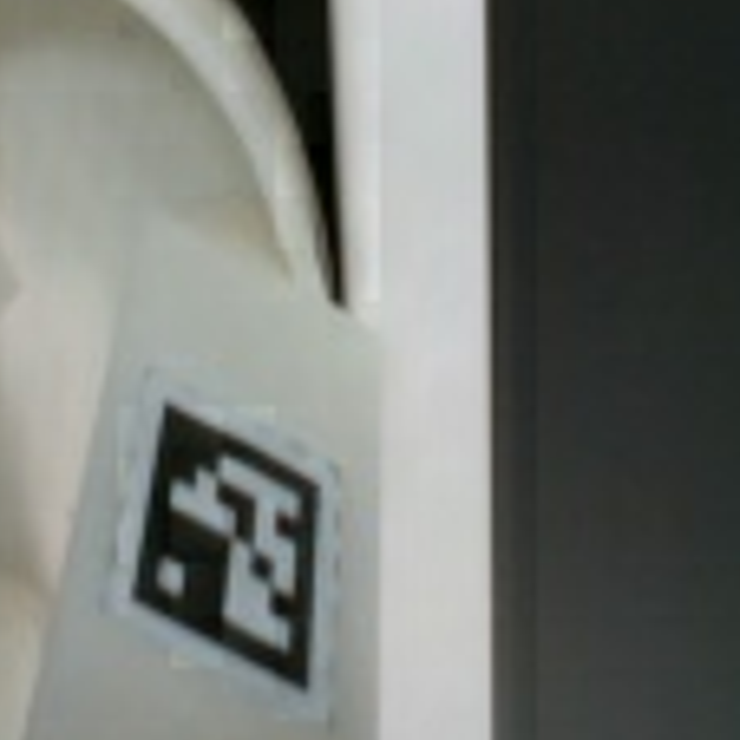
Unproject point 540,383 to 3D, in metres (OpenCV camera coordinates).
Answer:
(0.030, 0.001, 0.184)

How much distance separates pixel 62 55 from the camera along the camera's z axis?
15.7 centimetres

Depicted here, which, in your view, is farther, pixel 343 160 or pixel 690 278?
pixel 690 278

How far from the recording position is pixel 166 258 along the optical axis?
13.6 cm

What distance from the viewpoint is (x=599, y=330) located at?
18.3 cm

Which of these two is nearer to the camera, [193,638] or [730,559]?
[193,638]

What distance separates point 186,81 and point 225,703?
0.070 metres

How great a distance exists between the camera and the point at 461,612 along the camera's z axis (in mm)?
158

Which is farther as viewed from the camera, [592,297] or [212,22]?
[592,297]

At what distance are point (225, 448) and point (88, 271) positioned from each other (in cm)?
5.1

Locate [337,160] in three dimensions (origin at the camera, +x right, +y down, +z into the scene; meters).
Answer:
(-0.005, -0.017, 0.149)

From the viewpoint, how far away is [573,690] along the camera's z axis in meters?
0.197

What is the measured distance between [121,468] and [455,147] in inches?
2.16

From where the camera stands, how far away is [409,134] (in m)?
0.144

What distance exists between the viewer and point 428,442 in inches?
6.01

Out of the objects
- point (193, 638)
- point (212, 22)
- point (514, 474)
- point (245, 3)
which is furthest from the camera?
point (514, 474)

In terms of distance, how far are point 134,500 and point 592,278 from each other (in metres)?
0.095

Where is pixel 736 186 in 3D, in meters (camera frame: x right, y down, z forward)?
(0.062, -0.017, 0.181)

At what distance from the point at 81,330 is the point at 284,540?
61 millimetres

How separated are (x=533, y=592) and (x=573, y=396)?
0.073 feet

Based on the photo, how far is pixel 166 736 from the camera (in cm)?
10.0

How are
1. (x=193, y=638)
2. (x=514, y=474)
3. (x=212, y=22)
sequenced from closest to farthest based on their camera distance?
(x=193, y=638)
(x=212, y=22)
(x=514, y=474)

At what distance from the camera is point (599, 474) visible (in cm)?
18.9
